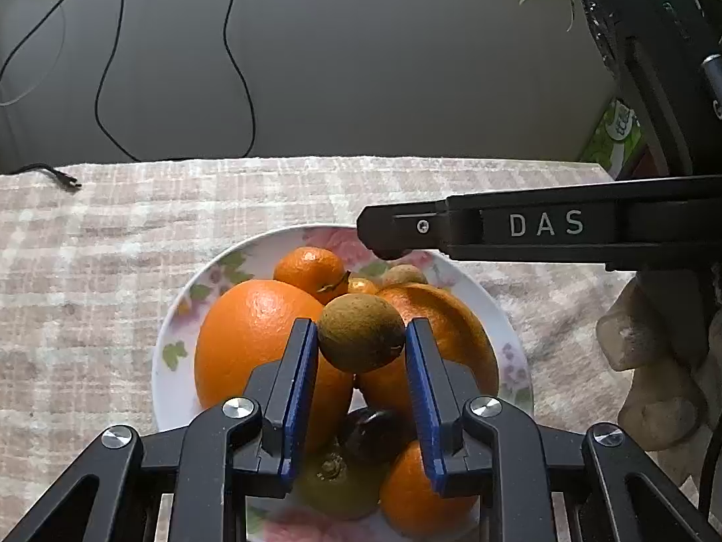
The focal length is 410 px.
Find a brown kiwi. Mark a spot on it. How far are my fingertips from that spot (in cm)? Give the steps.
Where the fingertips would meet: at (361, 332), depth ≈ 13.1 cm
Brown kiwi: at (360, 333), depth ≈ 11.3 cm
Forward = object depth − fingertip depth = 11.3 − 13.1 = -1.8 cm
Right of the fingertips ≈ 0.0 cm
Down from the fingertips ≈ -0.5 cm
Total distance = √(forward² + right² + down²) = √((-1.8)² + 0.0² + (-0.5)²) = 1.9 cm
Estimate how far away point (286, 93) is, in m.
0.563
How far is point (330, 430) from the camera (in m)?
0.137
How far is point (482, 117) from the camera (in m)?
0.703
